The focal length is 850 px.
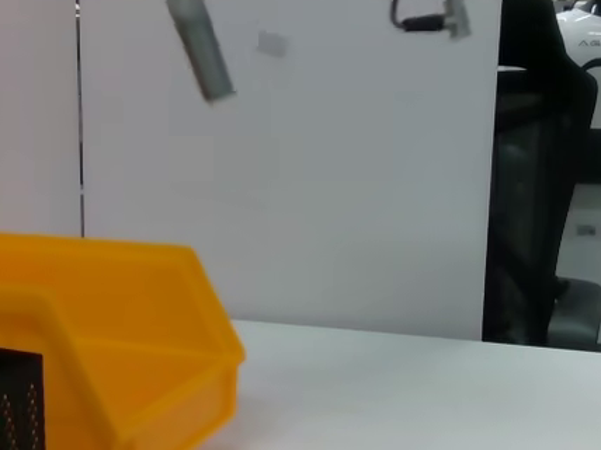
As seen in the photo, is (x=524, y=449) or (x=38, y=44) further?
(x=38, y=44)

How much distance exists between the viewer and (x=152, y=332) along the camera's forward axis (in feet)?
1.621

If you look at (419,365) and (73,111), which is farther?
(73,111)

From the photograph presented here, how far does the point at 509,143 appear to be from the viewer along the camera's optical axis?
160.0 cm

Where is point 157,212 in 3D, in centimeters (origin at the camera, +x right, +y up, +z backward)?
(-14.0, 1.2, -84.1)

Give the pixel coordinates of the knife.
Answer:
(184, 3)

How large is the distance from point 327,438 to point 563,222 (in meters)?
1.028

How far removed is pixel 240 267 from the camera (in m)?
0.828

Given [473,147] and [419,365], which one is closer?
[419,365]

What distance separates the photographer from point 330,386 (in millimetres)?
626

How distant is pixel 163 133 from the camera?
2.720ft

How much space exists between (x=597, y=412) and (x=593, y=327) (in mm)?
526

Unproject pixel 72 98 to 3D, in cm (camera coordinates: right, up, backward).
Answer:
(-22.1, 12.2, -83.4)

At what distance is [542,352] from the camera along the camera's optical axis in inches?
28.66

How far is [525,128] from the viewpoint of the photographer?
157.3 centimetres

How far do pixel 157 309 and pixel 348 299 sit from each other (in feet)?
1.124

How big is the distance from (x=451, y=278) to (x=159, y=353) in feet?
1.202

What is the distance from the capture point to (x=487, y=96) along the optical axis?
29.76 inches
